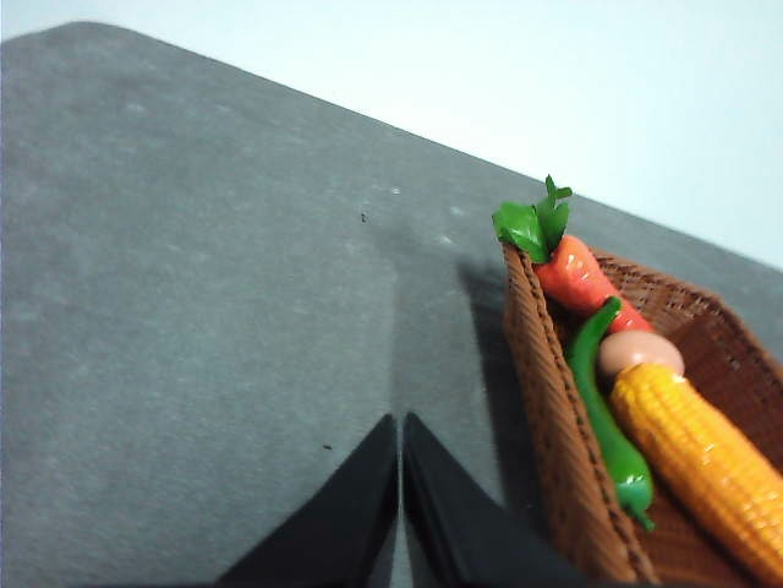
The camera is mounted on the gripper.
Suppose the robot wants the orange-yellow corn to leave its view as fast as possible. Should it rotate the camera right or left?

left

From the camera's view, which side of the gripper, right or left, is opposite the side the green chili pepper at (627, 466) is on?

left

